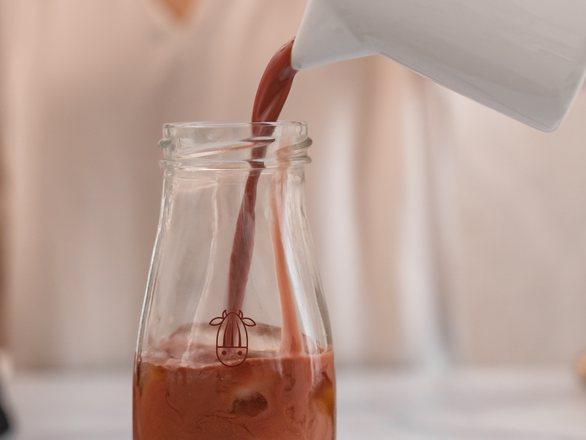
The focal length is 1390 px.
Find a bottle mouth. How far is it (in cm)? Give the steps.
Position in the image: (235, 144)
Opposite edges: (160, 146), (311, 143)
Size in the image = √((311 - 160)² + (146 - 143)²) = 151 px
Real size ≈ 4.7 cm
Depth = focal length · real size / size in the image = 1390 · 4.7 / 151 = 43.3 cm
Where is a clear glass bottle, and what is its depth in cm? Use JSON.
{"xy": [233, 397], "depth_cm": 42.8}
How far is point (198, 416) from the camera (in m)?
0.430
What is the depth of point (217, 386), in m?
0.429
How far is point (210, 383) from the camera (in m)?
0.429
